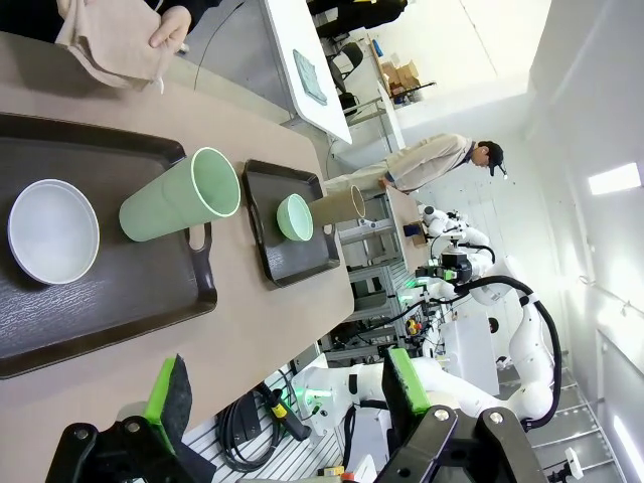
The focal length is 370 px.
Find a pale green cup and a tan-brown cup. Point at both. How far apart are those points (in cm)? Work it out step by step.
Pale green cup: at (188, 198), depth ≈ 38.8 cm
Tan-brown cup: at (345, 205), depth ≈ 89.4 cm
Difference in the image plane ≈ 22.3 cm
Depth difference = 89.4 - 38.8 = 50.6 cm
Distance = √(difference in the image plane² + depth difference²) = √(22.3² + 50.6²) = 55.3 cm
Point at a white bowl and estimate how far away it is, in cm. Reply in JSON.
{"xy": [54, 236], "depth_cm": 35.1}
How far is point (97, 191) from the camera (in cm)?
43.3
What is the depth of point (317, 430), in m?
1.02
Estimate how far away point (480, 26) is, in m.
3.51
